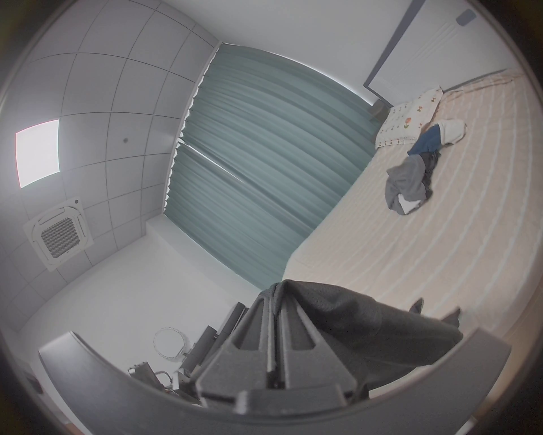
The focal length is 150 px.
(1) What distance separates the surface at column 243, row 211 from the camera (feet)?
Solution: 7.1 ft
(2) So how much further back is the surface at column 178, row 154 than the surface at column 196, row 337, then (feet)?
Solution: 1.2 ft
(3) Who is nearer to the camera, the surface at column 389, row 219 or the surface at column 353, row 131?
Solution: the surface at column 389, row 219
